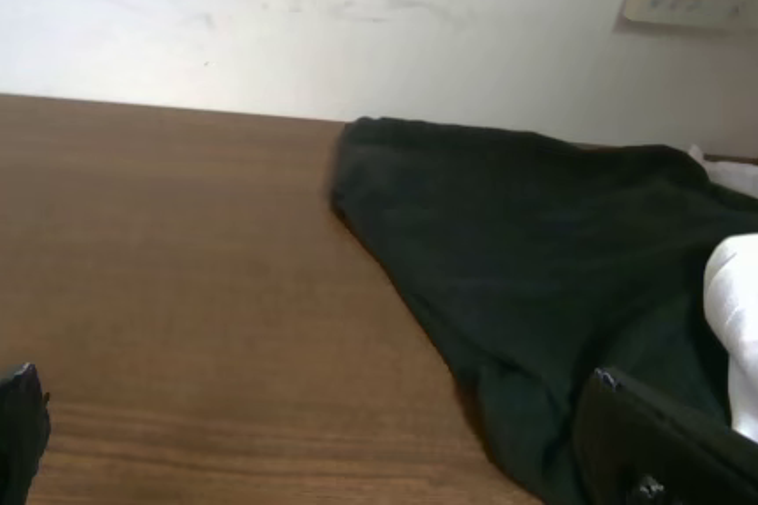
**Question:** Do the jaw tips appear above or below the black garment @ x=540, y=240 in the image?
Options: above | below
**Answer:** below

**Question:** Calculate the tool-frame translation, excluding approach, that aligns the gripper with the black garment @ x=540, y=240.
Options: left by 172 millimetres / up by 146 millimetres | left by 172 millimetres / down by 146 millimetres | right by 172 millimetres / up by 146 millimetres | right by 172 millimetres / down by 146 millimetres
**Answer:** right by 172 millimetres / down by 146 millimetres

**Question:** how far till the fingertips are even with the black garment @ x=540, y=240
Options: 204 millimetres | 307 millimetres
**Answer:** 307 millimetres

